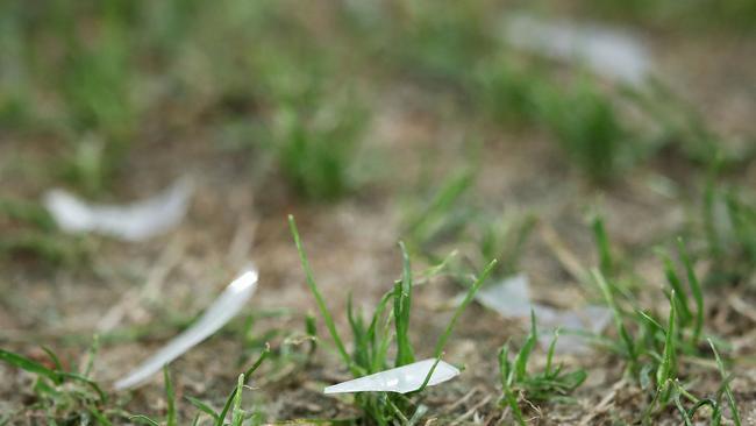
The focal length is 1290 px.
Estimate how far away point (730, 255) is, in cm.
37.0
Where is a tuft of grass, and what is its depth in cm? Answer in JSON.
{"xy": [318, 148], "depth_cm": 40.2}
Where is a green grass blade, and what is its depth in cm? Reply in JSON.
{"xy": [320, 297], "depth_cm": 32.2}
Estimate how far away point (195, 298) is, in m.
0.38
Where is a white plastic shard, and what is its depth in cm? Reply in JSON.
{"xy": [121, 215], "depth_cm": 40.9}
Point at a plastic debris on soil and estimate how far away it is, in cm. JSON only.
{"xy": [582, 45], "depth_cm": 48.9}
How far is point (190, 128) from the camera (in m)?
0.45
